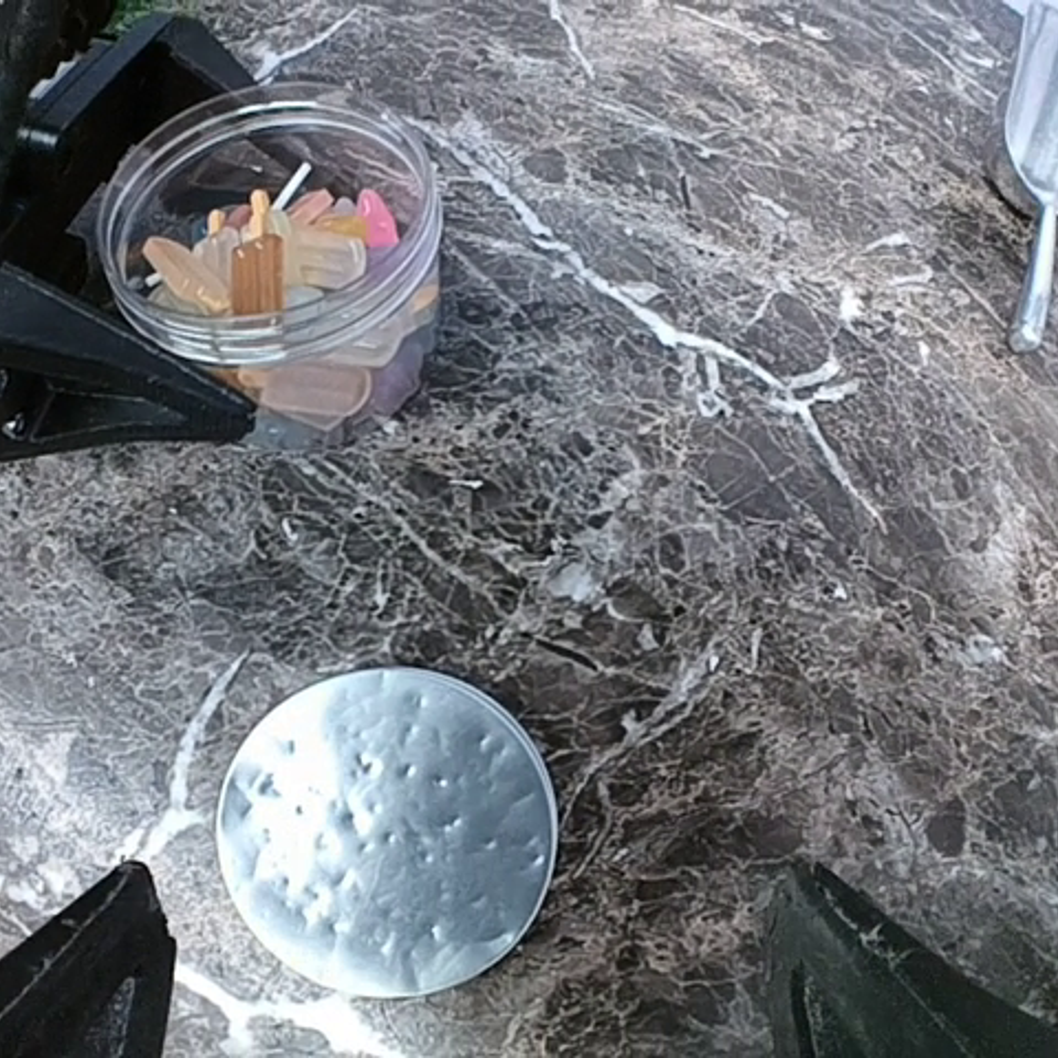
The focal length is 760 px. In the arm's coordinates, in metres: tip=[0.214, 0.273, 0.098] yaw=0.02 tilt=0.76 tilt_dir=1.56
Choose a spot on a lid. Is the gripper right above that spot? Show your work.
Lid: pixel (386, 827)
Spot straight below the gripper: (459, 852)
Offset right in the image ≈ -0.018 m
Offset up in the image ≈ 0.006 m
Image right, in the arm's axes = (cos(yaw), sin(yaw)) = (cos(0.02), sin(0.02)) = (1.000, 0.020)
Image up, in the arm's axes = (-sin(yaw), cos(yaw)) = (-0.020, 1.000)
Move = offset right × image right + offset up × image up = -0.018 × (1.000, 0.020) + 0.006 × (-0.020, 1.000) = (-0.018, 0.006) m
Target = tip + move = (0.214, 0.273) + (-0.018, 0.006) = (0.196, 0.279) m
Distance to move = √((-0.018)² + 0.006²) = 0.019 m
Lined up (within 0.02 m)? 0.019 < 0.02, so yes
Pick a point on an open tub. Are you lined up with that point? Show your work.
Open tub: pixel (358, 353)
Spot straight below the gripper: (459, 852)
Offset right in the image ≈ -0.025 m
Offset up in the image ≈ 0.115 m
Image right, in the arm's axes = (cos(yaw), sin(yaw)) = (cos(0.02), sin(0.02)) = (1.000, 0.020)
Image up, in the arm's axes = (-sin(yaw), cos(yaw)) = (-0.020, 1.000)
Move = offset right × image right + offset up × image up = -0.025 × (1.000, 0.020) + 0.115 × (-0.020, 1.000) = (-0.027, 0.115) m
Target = tip + move = (0.214, 0.273) + (-0.027, 0.115) = (0.187, 0.388) m
Distance to move = √((-0.027)² + 0.115²) = 0.118 m
Lined up (within 0.02 m)? 0.118 ≥ 0.02, so no
